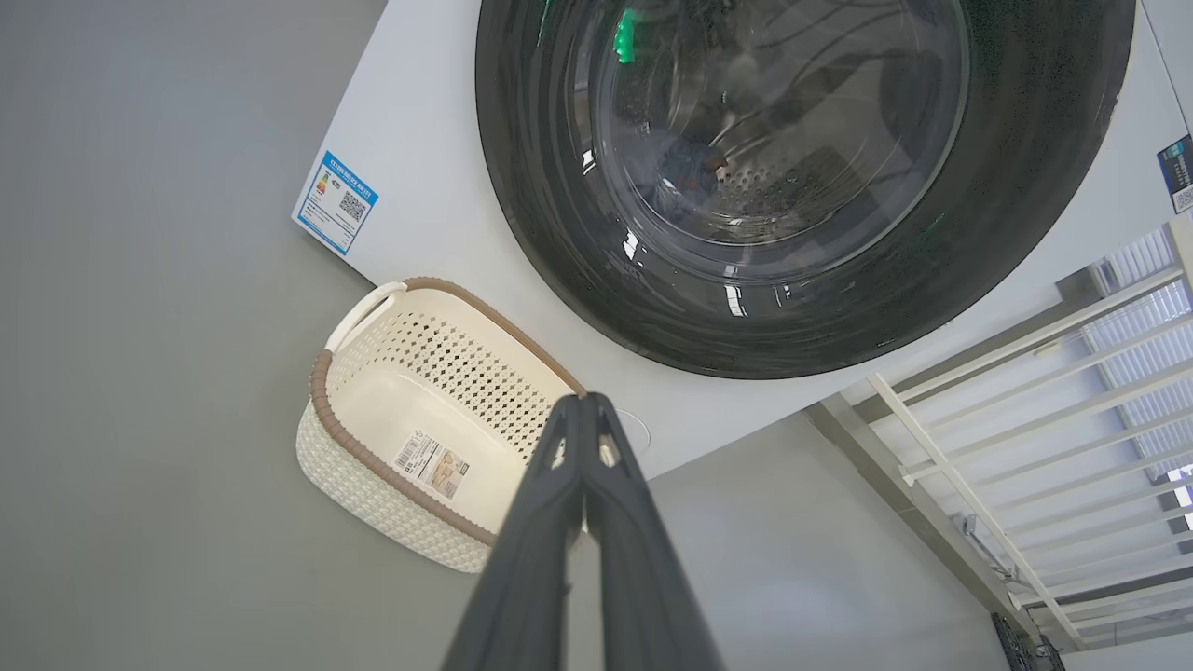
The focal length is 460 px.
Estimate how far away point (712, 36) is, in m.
0.35
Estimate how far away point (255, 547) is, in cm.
35.8
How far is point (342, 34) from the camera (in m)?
0.80
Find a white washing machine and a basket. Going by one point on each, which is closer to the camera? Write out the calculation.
White washing machine: pixel (764, 192), depth ≈ 40.7 cm
Basket: pixel (436, 385), depth ≈ 54.3 cm
Depths: 40.7 < 54.3
Closer: white washing machine
